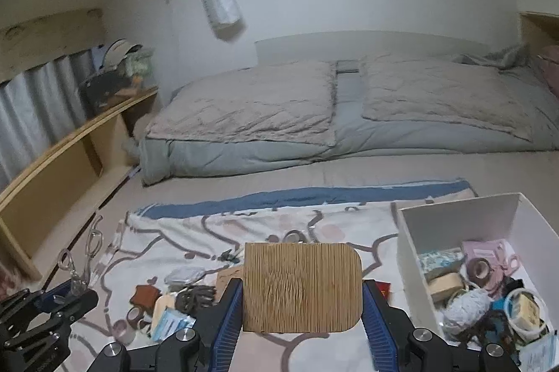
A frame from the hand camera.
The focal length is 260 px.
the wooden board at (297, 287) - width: 2 inches
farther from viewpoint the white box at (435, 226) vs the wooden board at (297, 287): the white box
